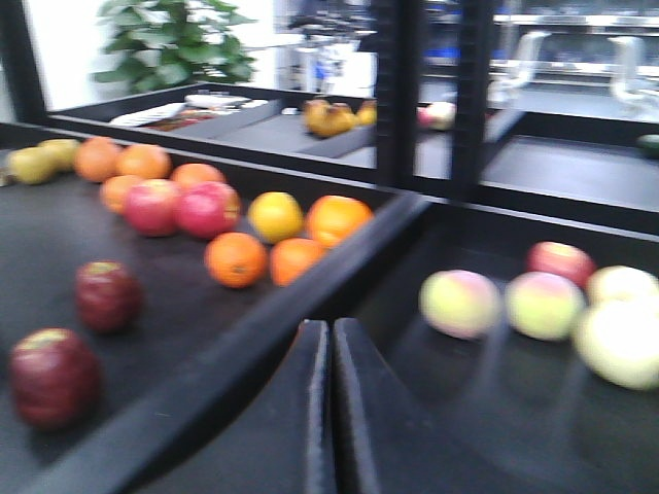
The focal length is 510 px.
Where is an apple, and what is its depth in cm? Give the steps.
Location: (56, 380)
Edge pixels: (55, 328), (55, 428)
Apparent span = 428 - 328 = 100 px
Real span: about 8.5 cm
Distance = focal length * real span / apparent span = 510 * 8.5 / 100 = 43.4 cm
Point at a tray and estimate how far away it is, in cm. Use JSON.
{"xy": [157, 364], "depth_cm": 54.7}
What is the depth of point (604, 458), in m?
0.439
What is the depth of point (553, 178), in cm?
111.2
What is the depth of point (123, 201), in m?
0.901
